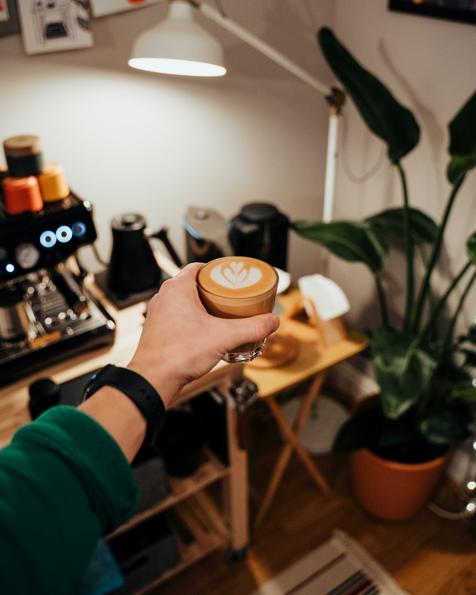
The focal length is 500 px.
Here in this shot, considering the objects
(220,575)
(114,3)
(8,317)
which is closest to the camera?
(8,317)

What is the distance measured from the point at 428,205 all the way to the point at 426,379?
0.69 metres

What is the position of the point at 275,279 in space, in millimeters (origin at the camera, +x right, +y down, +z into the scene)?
(52, -25, 694)

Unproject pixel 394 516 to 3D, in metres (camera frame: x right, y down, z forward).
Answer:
(0.59, 0.82, 1.89)

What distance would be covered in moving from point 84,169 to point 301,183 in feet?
3.04

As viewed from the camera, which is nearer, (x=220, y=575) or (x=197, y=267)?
(x=197, y=267)

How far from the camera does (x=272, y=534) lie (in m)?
1.90

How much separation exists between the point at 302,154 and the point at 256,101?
327mm

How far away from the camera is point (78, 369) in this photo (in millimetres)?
1271

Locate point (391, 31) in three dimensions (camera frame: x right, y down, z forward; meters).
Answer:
(0.52, -0.90, 1.71)

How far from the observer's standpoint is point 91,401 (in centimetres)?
61

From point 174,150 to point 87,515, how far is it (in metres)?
1.49

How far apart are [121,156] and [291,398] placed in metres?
1.40

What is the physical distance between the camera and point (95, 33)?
148 cm

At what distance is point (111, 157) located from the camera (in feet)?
5.52

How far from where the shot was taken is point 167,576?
165 centimetres

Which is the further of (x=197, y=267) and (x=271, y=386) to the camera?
(x=271, y=386)

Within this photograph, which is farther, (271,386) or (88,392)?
(271,386)

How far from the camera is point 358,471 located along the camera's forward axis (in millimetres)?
1911

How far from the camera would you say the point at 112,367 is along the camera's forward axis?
0.65 meters

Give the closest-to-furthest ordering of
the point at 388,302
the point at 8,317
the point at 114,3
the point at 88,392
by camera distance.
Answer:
1. the point at 88,392
2. the point at 8,317
3. the point at 114,3
4. the point at 388,302

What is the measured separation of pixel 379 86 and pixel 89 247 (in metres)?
1.07

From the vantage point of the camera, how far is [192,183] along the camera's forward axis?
6.22 feet
